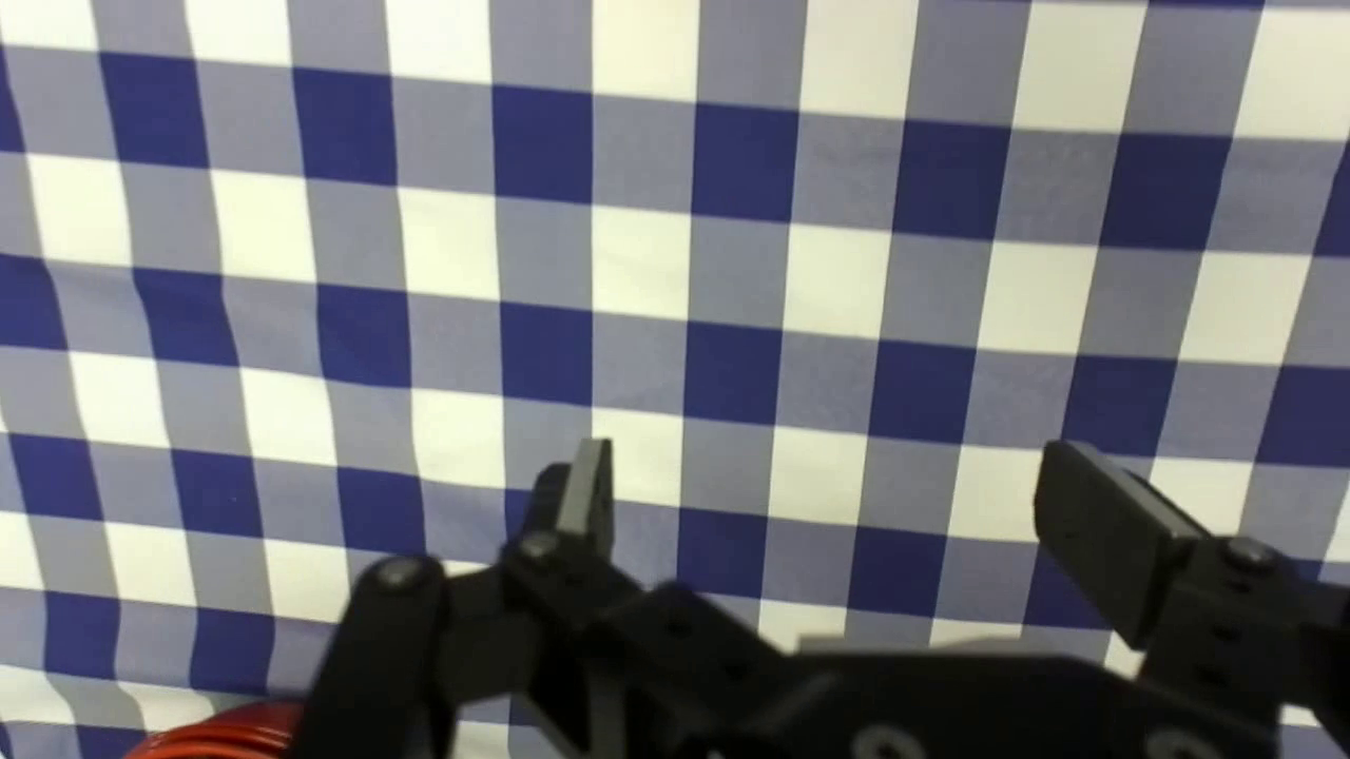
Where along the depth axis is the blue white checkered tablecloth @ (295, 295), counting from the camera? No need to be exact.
334 millimetres

